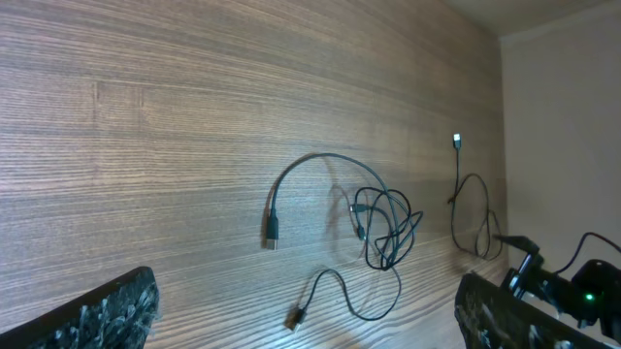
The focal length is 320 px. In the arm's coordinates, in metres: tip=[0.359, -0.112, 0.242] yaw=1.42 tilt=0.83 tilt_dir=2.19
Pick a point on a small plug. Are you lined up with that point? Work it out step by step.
Small plug: at (273, 219)
Going straight down, the gripper lands at: (143, 226)
Error right in the picture ≈ 0.142 m
Error up in the picture ≈ 0.003 m
Picture right, in the arm's axes = (cos(yaw), sin(yaw)) = (cos(1.42), sin(1.42)) = (0.150, 0.989)
Picture up, in the arm's axes = (-sin(yaw), cos(yaw)) = (-0.989, 0.150)
Move = error right * picture right + error up * picture up = 0.142 * (0.150, 0.989) + 0.003 * (-0.989, 0.150) = (0.018, 0.141) m
New position = tip + move = (0.359, -0.112) + (0.018, 0.141) = (0.377, 0.029) m
Distance to move = sqrt(0.018^2 + 0.141^2) = 0.142 m
Lined up (within 0.02 m)? 0.142 >= 0.02, so no
